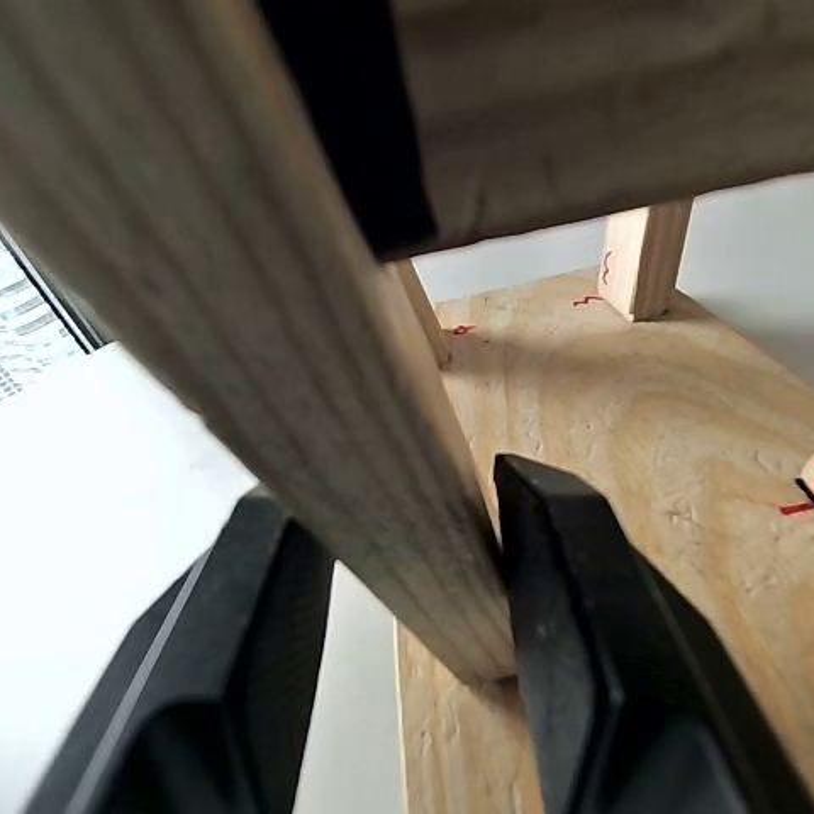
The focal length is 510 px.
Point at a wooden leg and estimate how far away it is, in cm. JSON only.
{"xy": [645, 238], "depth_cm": 21.5}
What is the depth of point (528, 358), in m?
0.234
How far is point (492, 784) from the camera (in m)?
0.105
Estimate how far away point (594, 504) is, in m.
0.071
